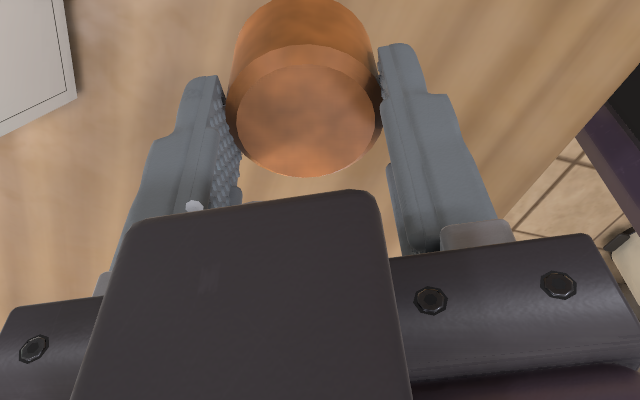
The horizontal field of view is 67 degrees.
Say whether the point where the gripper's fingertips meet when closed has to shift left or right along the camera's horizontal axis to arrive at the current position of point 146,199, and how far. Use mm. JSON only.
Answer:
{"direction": "left", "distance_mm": 35}

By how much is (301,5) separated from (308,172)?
0.171 ft

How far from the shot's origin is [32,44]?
0.264 m

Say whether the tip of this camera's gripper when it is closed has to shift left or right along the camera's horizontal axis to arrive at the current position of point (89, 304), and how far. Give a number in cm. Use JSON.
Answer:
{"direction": "left", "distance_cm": 3.3}

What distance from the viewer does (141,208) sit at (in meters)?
0.108

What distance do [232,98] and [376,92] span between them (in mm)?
42

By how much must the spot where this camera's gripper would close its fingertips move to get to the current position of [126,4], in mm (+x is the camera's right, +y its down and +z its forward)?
(-106, -79, 121)

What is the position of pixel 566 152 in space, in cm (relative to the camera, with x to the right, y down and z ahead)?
(76.1, -14.7, 148.9)

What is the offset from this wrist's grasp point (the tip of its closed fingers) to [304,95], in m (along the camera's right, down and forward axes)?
(0.000, 0.002, -0.016)

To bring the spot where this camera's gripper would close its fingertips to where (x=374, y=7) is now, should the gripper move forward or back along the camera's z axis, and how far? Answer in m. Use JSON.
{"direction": "forward", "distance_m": 0.128}

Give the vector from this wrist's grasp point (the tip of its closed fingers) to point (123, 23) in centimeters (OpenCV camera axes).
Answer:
(-11.1, -7.1, 12.9)

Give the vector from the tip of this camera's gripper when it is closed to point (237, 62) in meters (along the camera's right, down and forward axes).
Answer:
(-0.020, -0.009, -0.009)

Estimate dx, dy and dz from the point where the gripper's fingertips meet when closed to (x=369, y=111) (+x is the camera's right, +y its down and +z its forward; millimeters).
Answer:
(20, 6, -11)

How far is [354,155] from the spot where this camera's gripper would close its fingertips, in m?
0.024

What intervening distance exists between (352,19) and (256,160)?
0.181 ft

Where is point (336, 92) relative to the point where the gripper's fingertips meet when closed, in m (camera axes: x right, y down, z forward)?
(0.010, 0.002, -0.017)

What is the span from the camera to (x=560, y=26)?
11.62 inches

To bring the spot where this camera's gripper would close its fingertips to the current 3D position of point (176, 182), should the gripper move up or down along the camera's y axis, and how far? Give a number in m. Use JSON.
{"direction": "down", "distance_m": 0.028}

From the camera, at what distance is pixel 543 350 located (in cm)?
6.1

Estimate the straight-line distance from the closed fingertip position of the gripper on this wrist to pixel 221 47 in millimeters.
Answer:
164
